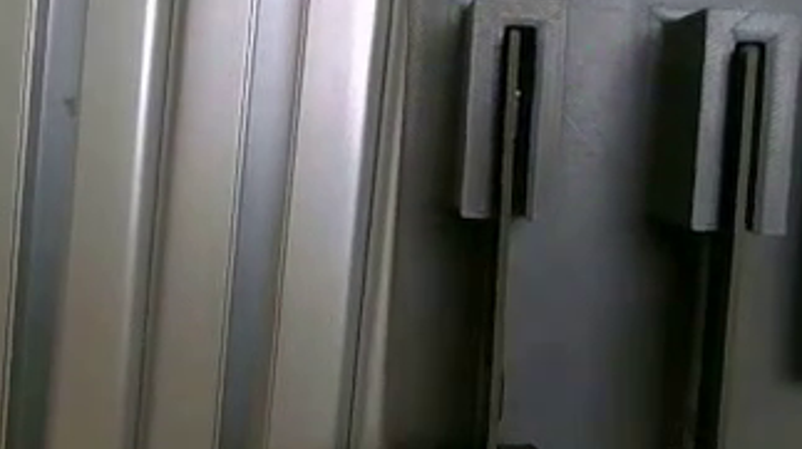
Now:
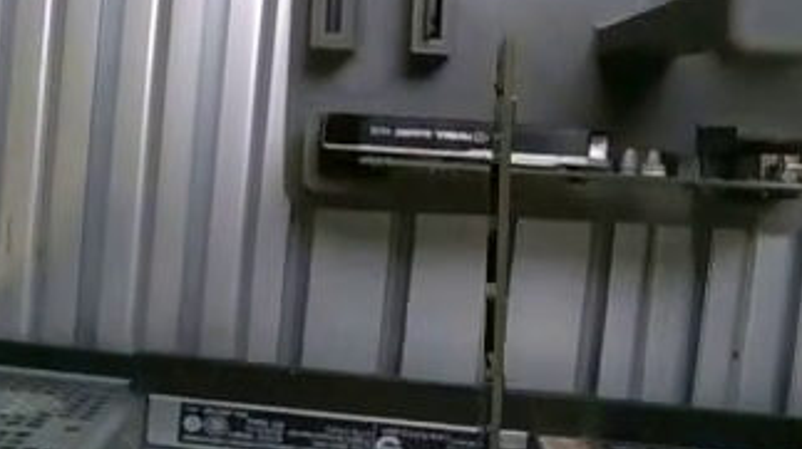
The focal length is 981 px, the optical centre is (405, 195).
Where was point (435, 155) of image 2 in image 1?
out of view
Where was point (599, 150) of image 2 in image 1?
out of view
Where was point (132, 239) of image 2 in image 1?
out of view
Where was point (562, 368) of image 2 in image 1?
out of view
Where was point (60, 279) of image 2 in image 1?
out of view
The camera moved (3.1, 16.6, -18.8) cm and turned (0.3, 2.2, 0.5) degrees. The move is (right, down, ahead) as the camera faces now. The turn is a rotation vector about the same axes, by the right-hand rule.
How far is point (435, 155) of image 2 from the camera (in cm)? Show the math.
Same point in image 1: out of view, so can't triangulate
Estimated depth ≈ 30.2 cm
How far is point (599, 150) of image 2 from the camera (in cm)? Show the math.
Same point in image 1: out of view, so can't triangulate
Estimated depth ≈ 30.5 cm
